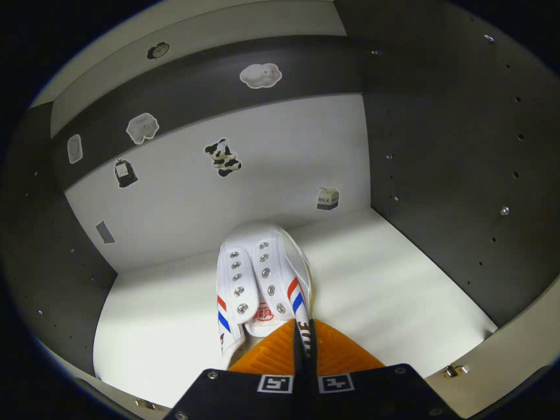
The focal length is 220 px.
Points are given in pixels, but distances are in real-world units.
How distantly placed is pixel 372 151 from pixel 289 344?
11.42 inches

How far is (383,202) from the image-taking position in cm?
30.0

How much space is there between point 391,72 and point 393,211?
8.67 inches

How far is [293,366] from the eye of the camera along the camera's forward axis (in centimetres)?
7.2

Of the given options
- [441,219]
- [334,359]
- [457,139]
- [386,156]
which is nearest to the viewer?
[334,359]

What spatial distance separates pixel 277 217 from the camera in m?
0.335

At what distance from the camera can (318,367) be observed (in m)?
0.070

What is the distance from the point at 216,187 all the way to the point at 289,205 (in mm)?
116

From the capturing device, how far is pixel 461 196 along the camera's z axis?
0.454ft

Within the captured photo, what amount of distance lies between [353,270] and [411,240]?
0.329 ft

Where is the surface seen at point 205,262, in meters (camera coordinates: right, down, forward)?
(-0.125, 0.096, 0.324)

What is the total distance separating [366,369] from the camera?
62 mm

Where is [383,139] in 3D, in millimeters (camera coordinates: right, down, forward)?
(132, -107, 237)

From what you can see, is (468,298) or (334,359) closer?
(334,359)

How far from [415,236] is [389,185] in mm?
90

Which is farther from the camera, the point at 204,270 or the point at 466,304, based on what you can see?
the point at 204,270

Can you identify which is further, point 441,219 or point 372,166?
point 372,166

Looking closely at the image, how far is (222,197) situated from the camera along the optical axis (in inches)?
11.64

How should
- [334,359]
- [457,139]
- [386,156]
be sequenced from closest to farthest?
1. [334,359]
2. [457,139]
3. [386,156]

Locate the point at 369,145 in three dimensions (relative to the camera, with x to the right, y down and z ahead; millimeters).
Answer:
(129, -111, 278)

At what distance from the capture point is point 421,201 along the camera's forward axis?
0.206 m

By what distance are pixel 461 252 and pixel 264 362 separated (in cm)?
20.8

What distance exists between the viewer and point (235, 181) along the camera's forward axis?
11.23 inches
